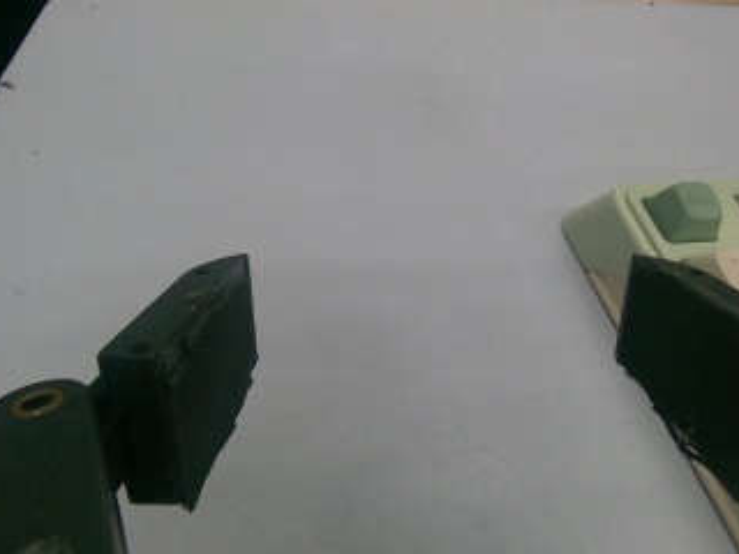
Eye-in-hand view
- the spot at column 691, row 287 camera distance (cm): 7.9
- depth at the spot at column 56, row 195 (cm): 18.9
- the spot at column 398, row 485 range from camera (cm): 13.0
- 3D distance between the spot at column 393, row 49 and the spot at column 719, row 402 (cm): 26.0
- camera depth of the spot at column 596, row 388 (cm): 15.4
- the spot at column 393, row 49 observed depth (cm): 28.3
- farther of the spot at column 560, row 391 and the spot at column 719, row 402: spot at column 560, row 391
